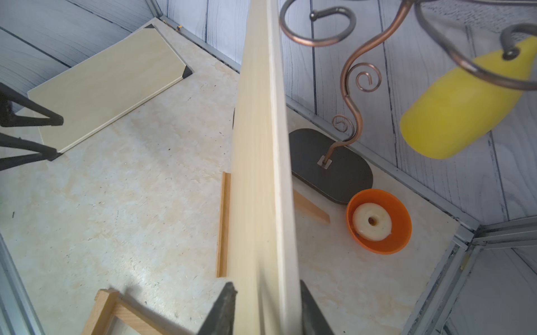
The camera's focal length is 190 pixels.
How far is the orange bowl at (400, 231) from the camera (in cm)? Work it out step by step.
Real size ~ 10.5 cm
Opposite edges: (357, 242), (399, 200)
Size in the image = sqrt((399 - 357)**2 + (242 - 200)**2) = 59 px
Depth = focal length * real size / size in the image = 190 * 10.5 / 59 = 33.8 cm
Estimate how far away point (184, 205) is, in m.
0.437
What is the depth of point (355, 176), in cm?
41.0
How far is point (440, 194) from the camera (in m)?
0.392
